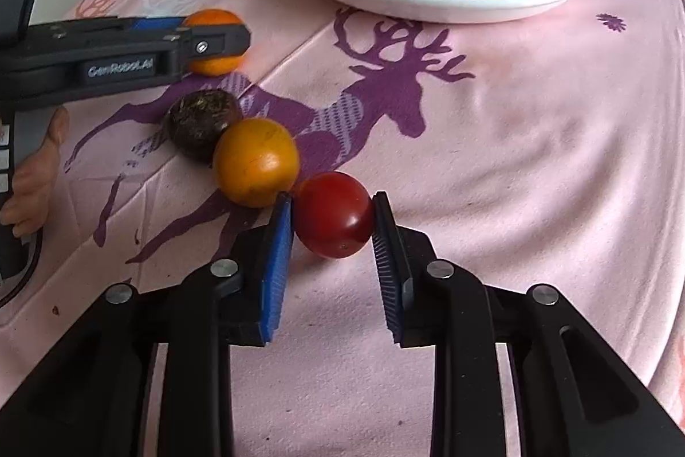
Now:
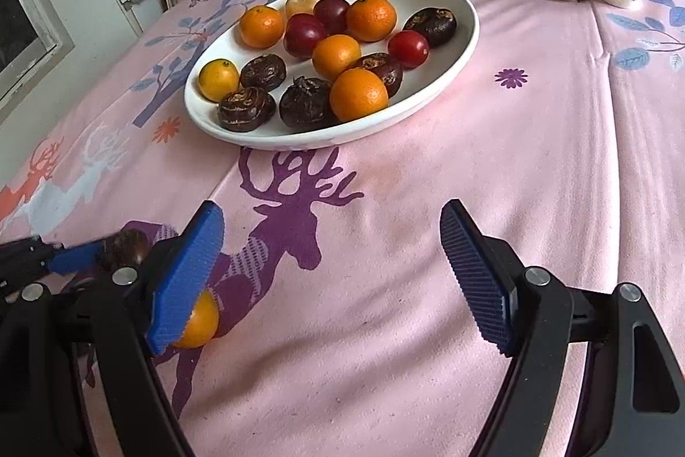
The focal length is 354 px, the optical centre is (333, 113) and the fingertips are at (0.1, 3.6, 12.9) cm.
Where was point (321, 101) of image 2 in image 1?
out of view
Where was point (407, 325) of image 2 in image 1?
[514, 215]
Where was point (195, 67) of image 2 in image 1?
out of view
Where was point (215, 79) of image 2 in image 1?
out of view
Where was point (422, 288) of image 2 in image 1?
[532, 180]
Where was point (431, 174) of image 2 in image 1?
[541, 76]
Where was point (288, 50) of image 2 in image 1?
out of view
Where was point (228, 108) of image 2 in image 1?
out of view
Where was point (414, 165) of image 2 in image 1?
[524, 64]
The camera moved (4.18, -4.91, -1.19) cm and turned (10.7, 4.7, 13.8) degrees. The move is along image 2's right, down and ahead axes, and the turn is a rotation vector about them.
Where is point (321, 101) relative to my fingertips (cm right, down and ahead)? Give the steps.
Match in image 1: out of view, so can't triangulate
Depth by eye ≈ 23.2 cm
Right of the camera = (x − centre x) × depth / focal length = (321 − 333) × 23.2 / 354 = -0.8 cm
Down from the camera = (y − centre y) × depth / focal length = (101 − 113) × 23.2 / 354 = -0.8 cm
Offset = (right, down, depth) − fingertips = (-0.8, -0.8, 23.2) − (0.1, 3.6, 12.9) = (-0.9, -4.4, 10.3) cm
If I closed now, would that point be between the fingertips? no
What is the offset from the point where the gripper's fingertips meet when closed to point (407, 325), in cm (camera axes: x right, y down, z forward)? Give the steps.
Match in image 1: (514, 215)
Lens distortion: too large to triangulate
Depth by eye ≈ 13.8 cm
Right of the camera ≈ 3.4 cm
Down from the camera ≈ 9.7 cm
Offset = (right, down, depth) − fingertips = (3.4, 9.7, 13.8) − (0.1, 3.6, 12.9) = (3.3, 6.1, 0.9) cm
If I closed now, would that point be between the fingertips? no
